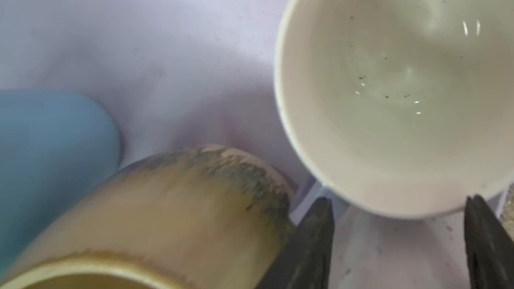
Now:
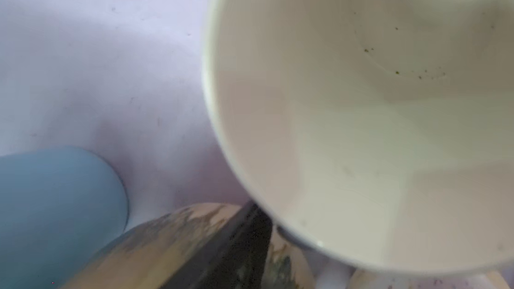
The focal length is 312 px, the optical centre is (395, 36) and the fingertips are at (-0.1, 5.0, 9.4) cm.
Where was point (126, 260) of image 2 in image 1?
[151, 175]
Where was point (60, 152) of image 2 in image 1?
[57, 93]
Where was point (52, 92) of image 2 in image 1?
[52, 36]
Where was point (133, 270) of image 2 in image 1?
[161, 182]
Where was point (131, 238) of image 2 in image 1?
[146, 162]
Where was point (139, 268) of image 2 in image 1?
[166, 181]
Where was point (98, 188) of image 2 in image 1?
[94, 127]
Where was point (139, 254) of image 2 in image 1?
[163, 171]
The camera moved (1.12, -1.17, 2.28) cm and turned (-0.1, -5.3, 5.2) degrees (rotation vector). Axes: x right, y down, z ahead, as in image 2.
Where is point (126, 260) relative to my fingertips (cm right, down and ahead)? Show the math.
Match in image 1: (151, 175)
Lens distortion: small
Without the rotation = (151, 175) rotated by (0.1, 5.3, -5.2) degrees = (207, 185)
Parallax in x = 207 - 126 = 81 px
Pixels from centre = 207 - 395 = -188 px
Depth = (focal length · move right - pixels from centre · move ahead) / parallax = (312 · 1.12 - (-188) · 2.28) / 81 = (349.44 - (-428.64)) / 81 = 778.08 / 81 = 9.6 cm
Right of the camera ≈ -8.3 cm
Down from the camera ≈ 6.5 cm
Offset = (right, down, depth) - fingertips = (-8.3, 6.5, 9.6) - (-0.1, 5.0, 9.4) = (-8.2, 1.5, 0.2) cm
Between the fingers? no
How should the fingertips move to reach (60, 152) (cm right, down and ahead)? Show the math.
Match in image 1: (57, 93)
Lens distortion: small
Without the rotation = (57, 93) rotated by (0.1, 5.3, -5.2) degrees = (120, 114)
Parallax in x = 120 - 60 = 60 px
Pixels from centre = 120 - 395 = -275 px
Depth = (focal length · move right - pixels from centre · move ahead) / parallax = (312 · 1.12 - (-275) · 2.28) / 60 = (349.44 - (-627)) / 60 = 976.44 / 60 = 16.3 cm
Right of the camera ≈ -17.6 cm
Down from the camera ≈ 5.7 cm
Offset = (right, down, depth) - fingertips = (-17.6, 5.7, 16.3) - (-0.1, 5.0, 9.4) = (-17.5, 0.7, 6.9) cm
Between the fingers? no
